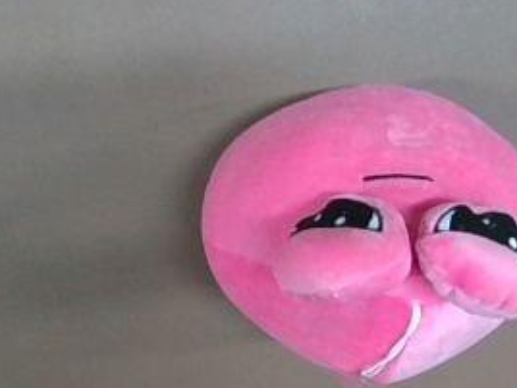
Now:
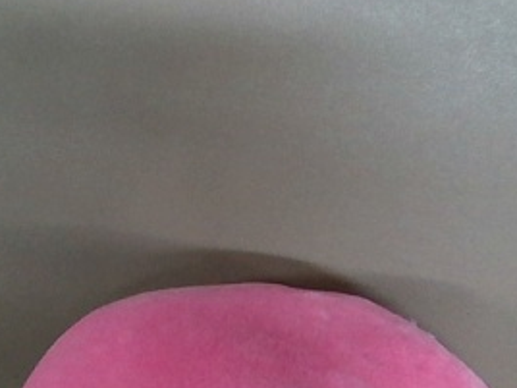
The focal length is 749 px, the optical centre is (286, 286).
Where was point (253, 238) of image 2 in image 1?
[317, 80]
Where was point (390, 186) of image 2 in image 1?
[395, 22]
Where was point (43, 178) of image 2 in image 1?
[177, 75]
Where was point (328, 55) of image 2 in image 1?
out of view
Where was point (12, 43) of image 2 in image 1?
out of view
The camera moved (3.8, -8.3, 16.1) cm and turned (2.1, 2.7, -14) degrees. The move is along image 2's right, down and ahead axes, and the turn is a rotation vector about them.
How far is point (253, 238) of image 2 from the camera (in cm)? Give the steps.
Match in image 1: (317, 80)
Lens distortion: small
Without the rotation = (317, 80) rotated by (-2.1, -2.7, 14) degrees = (327, 119)
Disparity in y = 119 - 238 = -119 px
Pixels from centre = 119 - 286 = -167 px
Depth = (focal length · move down - pixels from centre · move ahead) / disparity = (749 · (-8.3) - (-167) · 16.1) / (-119) = (-6216.7 - (-2688.7)) / (-119) = -3528 / (-119) = 29.6 cm
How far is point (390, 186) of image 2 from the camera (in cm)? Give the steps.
Match in image 1: (395, 22)
Lens distortion: small
Without the rotation = (395, 22) rotated by (-2.1, -2.7, 14) degrees = (415, 83)
Disparity in y = 83 - 186 = -103 px
Pixels from centre = 83 - 286 = -203 px
Depth = (focal length · move down - pixels from centre · move ahead) / disparity = (749 · (-8.3) - (-203) · 16.1) / (-103) = (-6216.7 - (-3268.3)) / (-103) = -2948.4 / (-103) = 28.6 cm
